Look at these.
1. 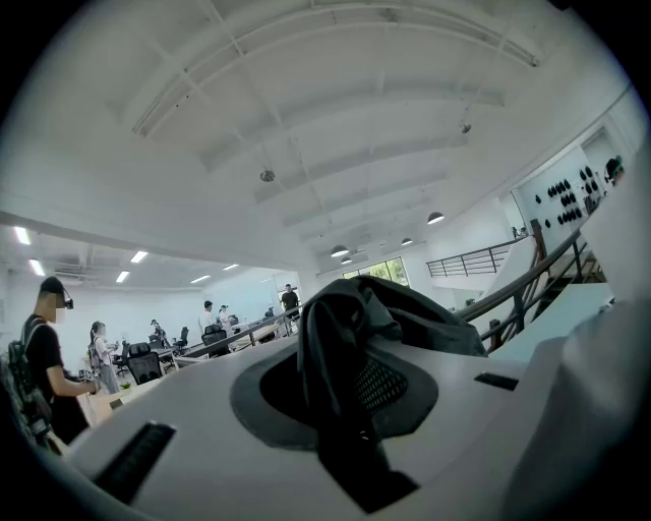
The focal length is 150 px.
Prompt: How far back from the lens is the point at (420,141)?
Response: Approx. 8.4 ft

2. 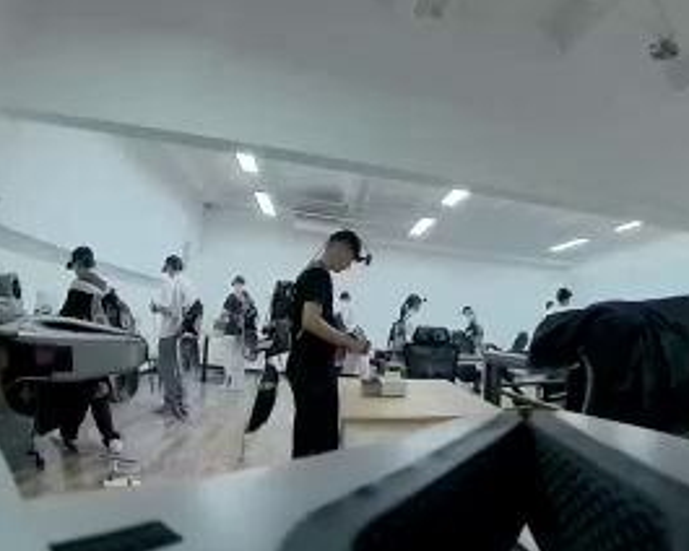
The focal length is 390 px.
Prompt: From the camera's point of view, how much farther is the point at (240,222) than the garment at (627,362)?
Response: Approx. 21.3 ft

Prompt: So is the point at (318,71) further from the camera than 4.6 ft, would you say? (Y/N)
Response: Y

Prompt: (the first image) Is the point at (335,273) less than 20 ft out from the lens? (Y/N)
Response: N

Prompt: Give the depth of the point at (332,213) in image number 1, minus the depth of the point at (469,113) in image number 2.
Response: 7.1 ft

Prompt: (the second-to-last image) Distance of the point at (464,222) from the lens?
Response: Approx. 14.2 ft

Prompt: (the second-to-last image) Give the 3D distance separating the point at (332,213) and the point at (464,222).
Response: Approx. 15.6 ft

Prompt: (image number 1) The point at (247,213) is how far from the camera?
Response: Approx. 9.7 ft

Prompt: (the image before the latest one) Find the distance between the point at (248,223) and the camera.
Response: Approx. 9.6 ft

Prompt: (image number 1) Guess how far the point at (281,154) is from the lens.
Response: Approx. 7.5 ft

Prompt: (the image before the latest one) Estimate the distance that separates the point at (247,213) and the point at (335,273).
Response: Approx. 17.6 ft

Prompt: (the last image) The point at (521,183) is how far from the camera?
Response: Approx. 8.5 ft

